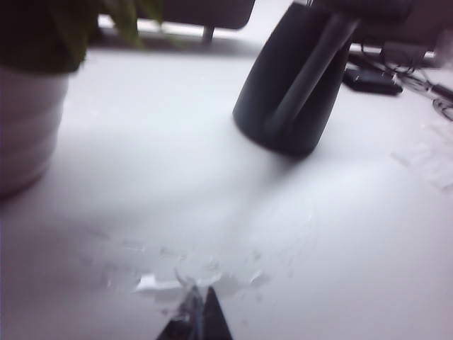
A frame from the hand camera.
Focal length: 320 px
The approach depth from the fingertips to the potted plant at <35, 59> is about 99 mm.
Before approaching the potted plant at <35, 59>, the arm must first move 88 mm to the left and 50 mm up.
